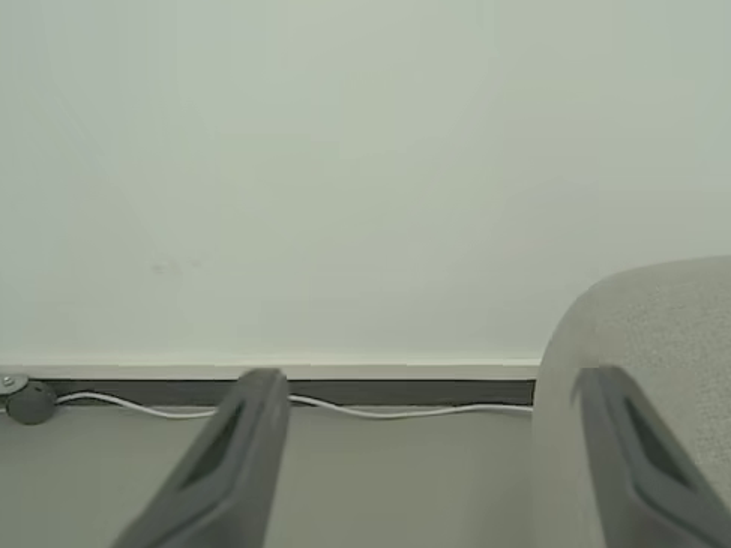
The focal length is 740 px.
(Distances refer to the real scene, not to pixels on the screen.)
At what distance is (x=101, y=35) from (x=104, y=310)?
1.129ft

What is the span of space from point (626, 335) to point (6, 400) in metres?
0.85

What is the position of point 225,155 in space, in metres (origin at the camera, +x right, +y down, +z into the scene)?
(-0.152, -0.130, 0.843)

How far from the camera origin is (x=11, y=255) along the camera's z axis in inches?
37.38

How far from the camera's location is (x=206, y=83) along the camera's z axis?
80.7cm

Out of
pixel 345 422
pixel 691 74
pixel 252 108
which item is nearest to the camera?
pixel 691 74

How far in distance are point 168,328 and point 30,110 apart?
30.0 cm

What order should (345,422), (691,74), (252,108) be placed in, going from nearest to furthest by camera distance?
(691,74) → (252,108) → (345,422)

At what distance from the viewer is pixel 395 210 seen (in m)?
0.84

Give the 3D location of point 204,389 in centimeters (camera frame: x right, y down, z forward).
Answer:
(-21.1, 15.5, 99.3)

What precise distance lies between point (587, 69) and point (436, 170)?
18.4 centimetres

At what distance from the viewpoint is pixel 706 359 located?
16.61 inches

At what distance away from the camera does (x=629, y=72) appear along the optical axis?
2.398ft

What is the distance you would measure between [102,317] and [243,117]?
1.125 feet

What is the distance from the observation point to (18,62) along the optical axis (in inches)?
32.62

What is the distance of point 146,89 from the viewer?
821 mm

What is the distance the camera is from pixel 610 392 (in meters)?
0.10

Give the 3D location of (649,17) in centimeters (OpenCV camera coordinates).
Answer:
(27.0, -24.2, 70.4)

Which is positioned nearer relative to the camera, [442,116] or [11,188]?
[442,116]

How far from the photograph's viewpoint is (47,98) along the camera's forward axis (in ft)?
2.76

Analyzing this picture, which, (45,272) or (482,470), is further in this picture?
(45,272)

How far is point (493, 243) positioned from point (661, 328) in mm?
383
